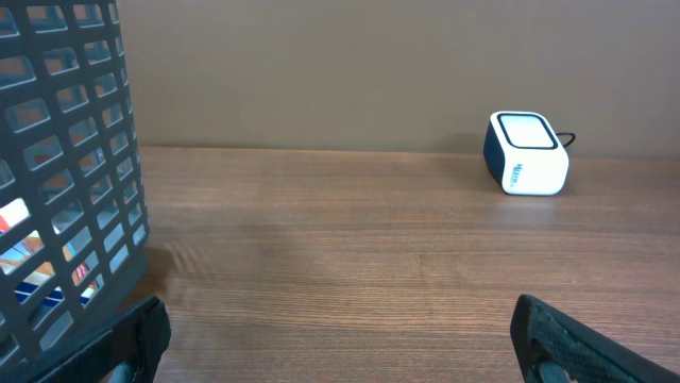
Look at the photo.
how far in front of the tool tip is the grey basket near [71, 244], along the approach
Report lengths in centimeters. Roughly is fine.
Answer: 13 centimeters in the pointing direction.
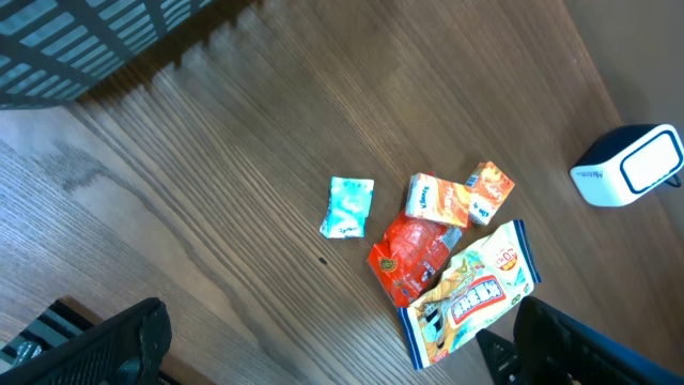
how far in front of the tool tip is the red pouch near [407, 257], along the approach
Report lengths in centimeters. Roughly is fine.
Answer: 28 centimeters in the pointing direction.
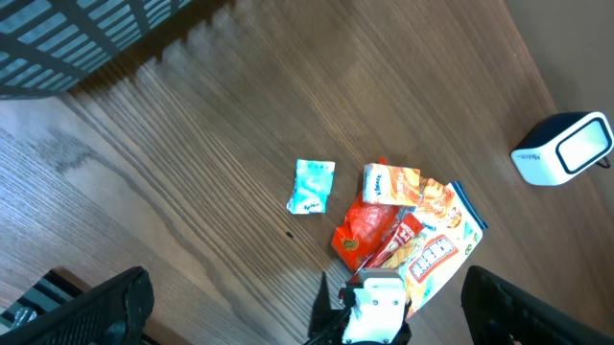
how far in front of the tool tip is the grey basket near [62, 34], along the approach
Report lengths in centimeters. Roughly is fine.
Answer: 15 centimeters in the pointing direction.
